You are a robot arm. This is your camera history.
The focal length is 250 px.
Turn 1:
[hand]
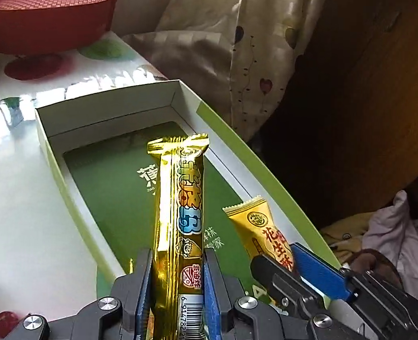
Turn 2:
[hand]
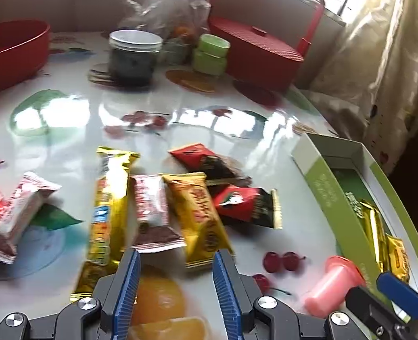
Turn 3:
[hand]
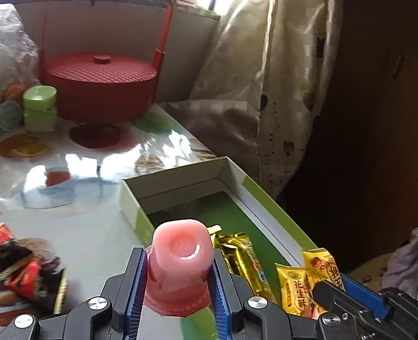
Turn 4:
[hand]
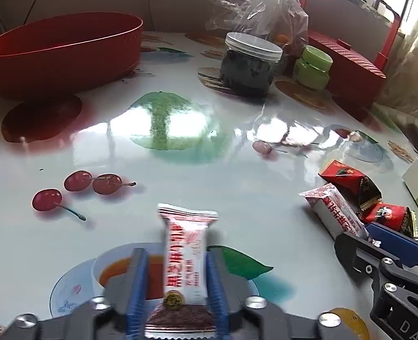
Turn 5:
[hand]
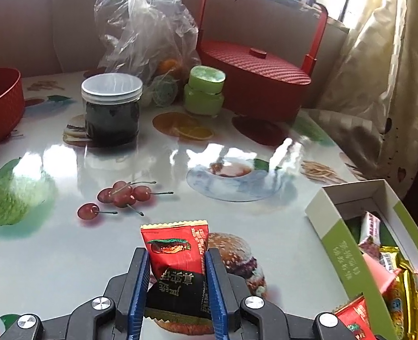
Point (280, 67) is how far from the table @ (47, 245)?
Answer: It comes to 42.5 cm.
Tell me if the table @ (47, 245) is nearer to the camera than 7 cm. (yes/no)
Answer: No.
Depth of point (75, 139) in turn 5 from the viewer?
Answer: Estimated at 25.8 cm.
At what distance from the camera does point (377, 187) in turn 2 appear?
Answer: That's 31.8 cm.
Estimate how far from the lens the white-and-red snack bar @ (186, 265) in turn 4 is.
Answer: Approximately 11.2 cm.
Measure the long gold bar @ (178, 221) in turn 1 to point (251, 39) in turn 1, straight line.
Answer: Best guess: 54.2 cm.
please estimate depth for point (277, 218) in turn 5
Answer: Somewhere near 23.8 cm.
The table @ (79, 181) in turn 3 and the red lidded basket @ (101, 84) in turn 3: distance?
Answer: They're about 16.4 cm apart.
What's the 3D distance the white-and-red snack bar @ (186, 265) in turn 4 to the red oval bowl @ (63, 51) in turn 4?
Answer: My estimate is 21.4 cm.
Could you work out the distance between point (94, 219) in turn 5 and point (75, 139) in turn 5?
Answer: My estimate is 12.2 cm.
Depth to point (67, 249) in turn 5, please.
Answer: Approximately 16.1 cm.
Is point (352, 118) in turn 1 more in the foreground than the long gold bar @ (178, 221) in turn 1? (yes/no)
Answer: No.
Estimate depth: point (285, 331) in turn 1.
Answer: Roughly 6.8 cm from the viewpoint.
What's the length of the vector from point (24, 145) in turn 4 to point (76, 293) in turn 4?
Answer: The distance is about 13.5 cm.
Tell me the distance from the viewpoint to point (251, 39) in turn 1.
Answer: Point (251, 39) in turn 1 sits about 52.2 cm away.
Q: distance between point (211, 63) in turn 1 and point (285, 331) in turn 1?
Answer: That's roughly 56.8 cm.
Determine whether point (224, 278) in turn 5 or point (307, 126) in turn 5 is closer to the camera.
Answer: The closer one is point (224, 278) in turn 5.
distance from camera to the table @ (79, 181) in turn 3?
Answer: I'd estimate 26.2 cm.
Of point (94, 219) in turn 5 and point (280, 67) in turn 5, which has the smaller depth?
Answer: Point (94, 219) in turn 5 is in front.
